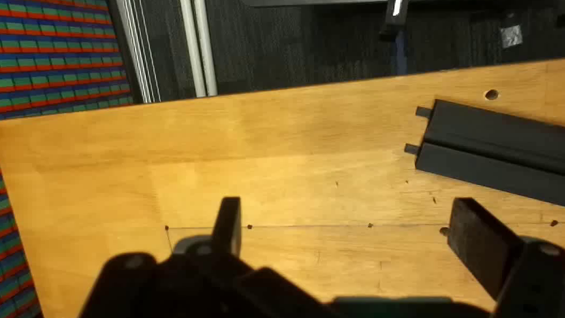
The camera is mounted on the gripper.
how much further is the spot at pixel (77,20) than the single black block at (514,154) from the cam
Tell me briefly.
Around 30.3 inches deeper.
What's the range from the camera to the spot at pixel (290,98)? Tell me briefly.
Approximately 15.1 inches.
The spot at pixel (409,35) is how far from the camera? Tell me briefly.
45.9 inches from the camera.
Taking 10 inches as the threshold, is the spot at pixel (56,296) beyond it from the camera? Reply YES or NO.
YES
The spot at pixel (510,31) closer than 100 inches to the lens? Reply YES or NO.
YES
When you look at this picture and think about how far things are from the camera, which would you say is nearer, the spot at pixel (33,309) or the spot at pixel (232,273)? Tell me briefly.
The spot at pixel (232,273) is the nearer one.
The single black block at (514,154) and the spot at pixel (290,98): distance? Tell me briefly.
8.1 inches or so.
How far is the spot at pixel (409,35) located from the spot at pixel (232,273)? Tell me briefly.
Around 47.3 inches.
